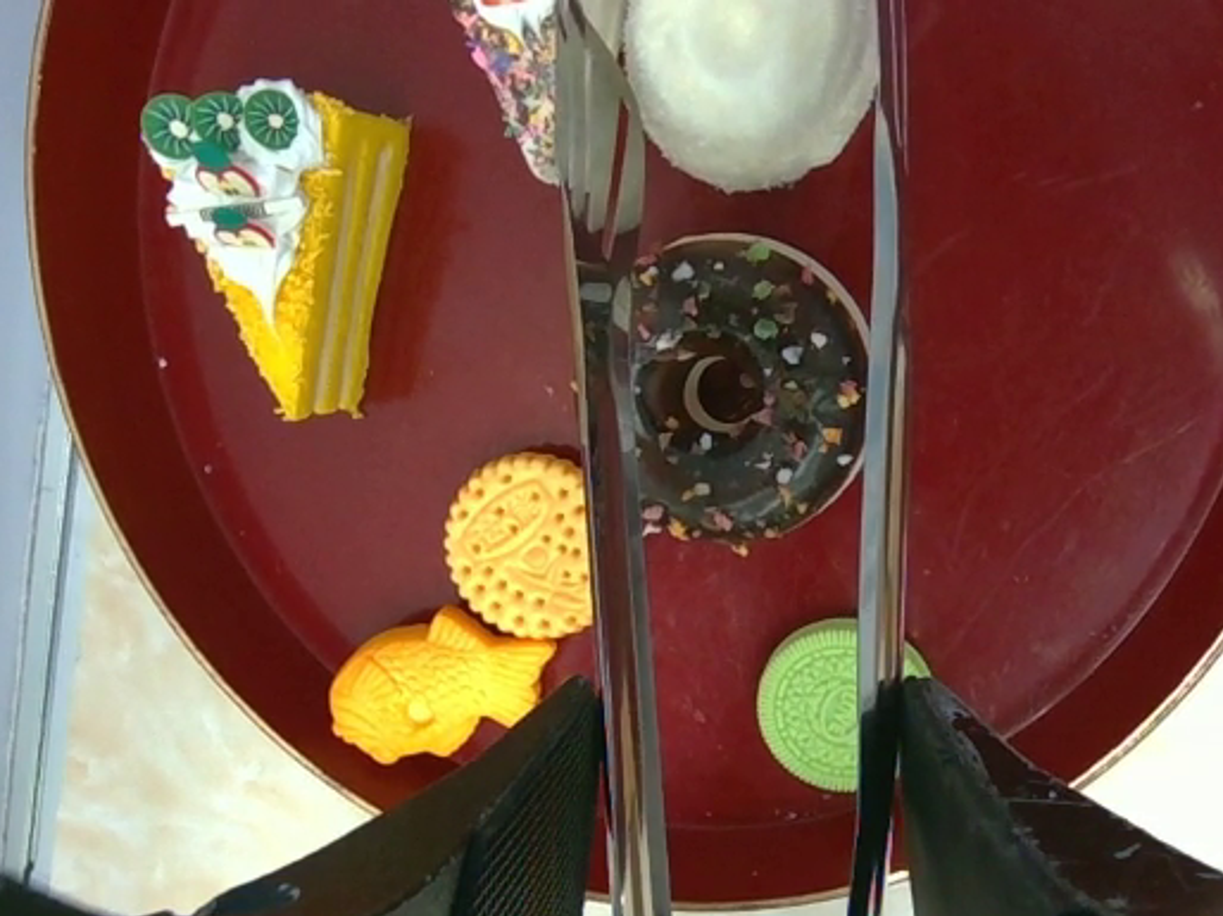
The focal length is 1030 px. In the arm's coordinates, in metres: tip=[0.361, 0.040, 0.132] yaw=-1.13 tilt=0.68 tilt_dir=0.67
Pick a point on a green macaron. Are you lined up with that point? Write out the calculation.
Green macaron: pixel (805, 703)
Spot straight below the gripper: (829, 559)
Error right in the image ≈ -0.005 m
Error up in the image ≈ -0.035 m
Image right, in the arm's axes = (cos(yaw), sin(yaw)) = (cos(-1.13), sin(-1.13)) = (0.427, -0.904)
Image up, in the arm's axes = (-sin(yaw), cos(yaw)) = (0.904, 0.427)
Move = error right * image right + error up * image up = -0.005 * (0.427, -0.904) + (-0.035) * (0.904, 0.427) = (-0.034, -0.010) m
Goal = tip + move = (0.361, 0.040) + (-0.034, -0.010) = (0.327, 0.030) m
Distance to move = sqrt((-0.034)^2 + (-0.010)^2) = 0.035 m
Lined up (within 0.02 m)? 0.035 >= 0.02, so no
